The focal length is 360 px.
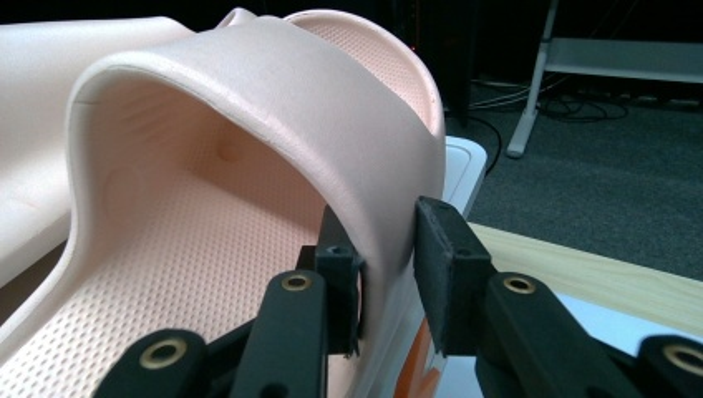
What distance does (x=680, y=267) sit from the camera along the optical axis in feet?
3.669

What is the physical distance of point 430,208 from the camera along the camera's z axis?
94 millimetres

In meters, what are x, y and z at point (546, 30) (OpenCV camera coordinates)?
(0.839, -0.724, 1.539)

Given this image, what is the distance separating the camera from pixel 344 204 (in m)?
0.077

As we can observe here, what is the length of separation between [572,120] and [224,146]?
200.3 cm

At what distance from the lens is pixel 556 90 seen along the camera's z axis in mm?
1912

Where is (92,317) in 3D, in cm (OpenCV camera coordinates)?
(-8.2, 3.8, 11.3)

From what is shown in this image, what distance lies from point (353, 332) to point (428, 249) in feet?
0.083

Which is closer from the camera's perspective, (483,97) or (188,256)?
(188,256)

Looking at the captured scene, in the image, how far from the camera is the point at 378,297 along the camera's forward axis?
0.271 feet

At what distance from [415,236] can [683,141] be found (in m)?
2.039

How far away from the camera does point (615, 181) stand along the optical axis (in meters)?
1.416

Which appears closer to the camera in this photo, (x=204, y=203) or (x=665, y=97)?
(x=204, y=203)

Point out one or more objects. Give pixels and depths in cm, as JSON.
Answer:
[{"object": "strap", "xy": [274, 106], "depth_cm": 7.5}]

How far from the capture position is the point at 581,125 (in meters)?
1.729

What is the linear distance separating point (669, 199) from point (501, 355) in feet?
5.568

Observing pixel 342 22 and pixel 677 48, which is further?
pixel 677 48

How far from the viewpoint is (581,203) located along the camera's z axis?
1357mm
